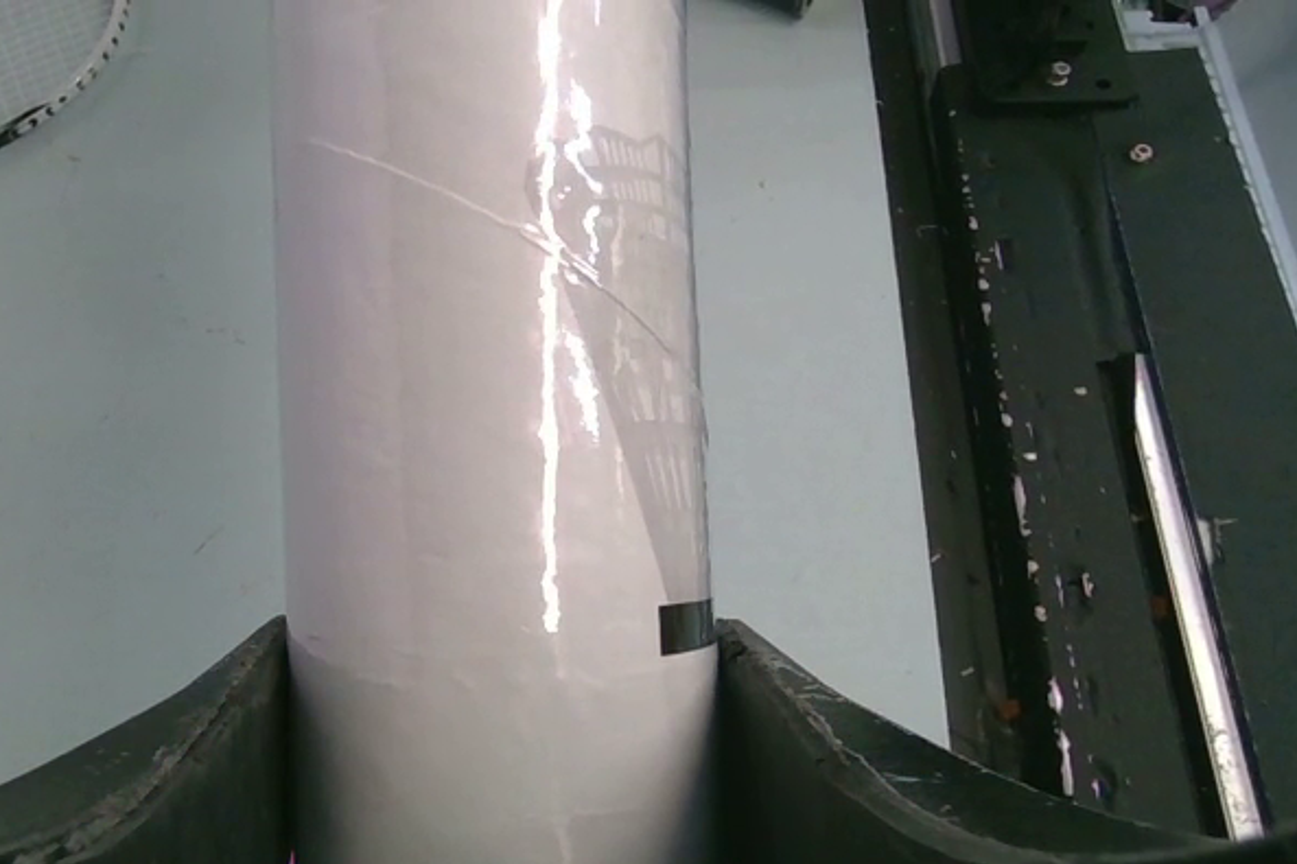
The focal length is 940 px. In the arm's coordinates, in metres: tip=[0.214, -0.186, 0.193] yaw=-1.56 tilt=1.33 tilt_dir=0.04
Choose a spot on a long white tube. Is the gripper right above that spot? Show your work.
Long white tube: pixel (499, 438)
Going straight down, the gripper lands at: (513, 640)
Offset right in the image ≈ 0.003 m
Offset up in the image ≈ 0.008 m
Image right, in the arm's axes = (cos(yaw), sin(yaw)) = (cos(-1.56), sin(-1.56)) = (0.011, -1.000)
Image up, in the arm's axes = (-sin(yaw), cos(yaw)) = (1.000, 0.011)
Move = offset right × image right + offset up × image up = 0.003 × (0.011, -1.000) + 0.008 × (1.000, 0.011) = (0.008, -0.003) m
Target = tip + move = (0.214, -0.186) + (0.008, -0.003) = (0.222, -0.189) m
Length of the move = √(0.008² + (-0.003)²) = 0.009 m
Lined up (within 0.02 m)? 0.009 < 0.02, so yes
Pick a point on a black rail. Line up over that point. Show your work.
Black rail: pixel (1079, 438)
Going straight down, the gripper lands at: (513, 640)
Offset right in the image ≈ 0.202 m
Offset up in the image ≈ 0.140 m
Image right, in the arm's axes = (cos(yaw), sin(yaw)) = (cos(-1.56), sin(-1.56)) = (0.011, -1.000)
Image up, in the arm's axes = (-sin(yaw), cos(yaw)) = (1.000, 0.011)
Move = offset right × image right + offset up × image up = 0.202 × (0.011, -1.000) + 0.140 × (1.000, 0.011) = (0.142, -0.200) m
Target = tip + move = (0.214, -0.186) + (0.142, -0.200) = (0.356, -0.386) m
Length of the move = √(0.142² + (-0.200)²) = 0.245 m
Lined up before the move (within 0.02 m)? 0.245 ≥ 0.02, so no
